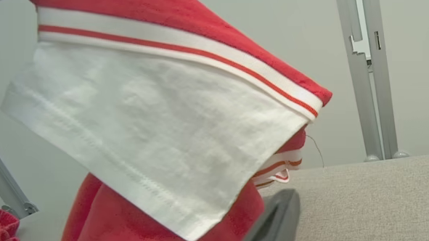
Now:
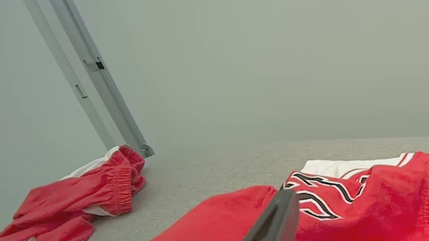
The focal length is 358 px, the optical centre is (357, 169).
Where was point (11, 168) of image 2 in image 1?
out of view
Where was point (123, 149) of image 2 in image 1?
out of view
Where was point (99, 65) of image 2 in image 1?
out of view
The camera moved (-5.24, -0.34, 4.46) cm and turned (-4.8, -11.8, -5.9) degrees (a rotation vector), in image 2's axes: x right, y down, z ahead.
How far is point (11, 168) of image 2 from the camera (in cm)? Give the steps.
Match in image 1: out of view, so can't triangulate
Estimated depth: about 72.4 cm
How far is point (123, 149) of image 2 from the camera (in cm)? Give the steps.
Match in image 1: out of view, so can't triangulate
Estimated depth: about 53.6 cm
